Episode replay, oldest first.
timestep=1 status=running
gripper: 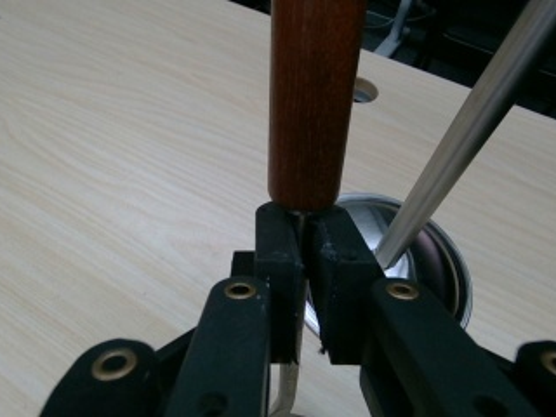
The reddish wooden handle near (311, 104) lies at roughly 8.0cm from the camera.
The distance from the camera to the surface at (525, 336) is 28.2cm.
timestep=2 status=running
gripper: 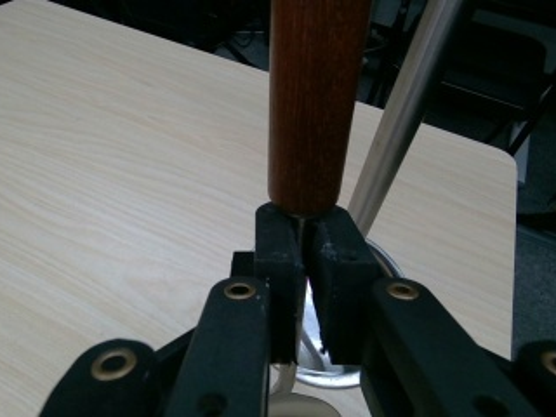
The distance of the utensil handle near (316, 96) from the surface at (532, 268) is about 134.3cm.
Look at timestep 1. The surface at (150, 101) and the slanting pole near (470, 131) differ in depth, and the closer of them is the slanting pole near (470, 131).
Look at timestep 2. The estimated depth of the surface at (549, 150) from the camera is 157.6cm.
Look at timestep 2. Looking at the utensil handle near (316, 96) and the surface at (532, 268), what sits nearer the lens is the utensil handle near (316, 96).
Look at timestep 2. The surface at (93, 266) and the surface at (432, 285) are 29.4cm apart.
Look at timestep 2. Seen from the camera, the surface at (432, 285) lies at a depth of 33.7cm.
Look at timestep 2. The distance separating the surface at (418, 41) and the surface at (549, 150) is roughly 178.1cm.
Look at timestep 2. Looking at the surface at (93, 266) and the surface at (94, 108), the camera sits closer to the surface at (93, 266).
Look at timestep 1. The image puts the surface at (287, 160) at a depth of 8.9cm.
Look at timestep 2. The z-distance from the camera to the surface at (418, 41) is 15.2cm.
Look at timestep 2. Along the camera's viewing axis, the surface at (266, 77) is 53.1cm out.
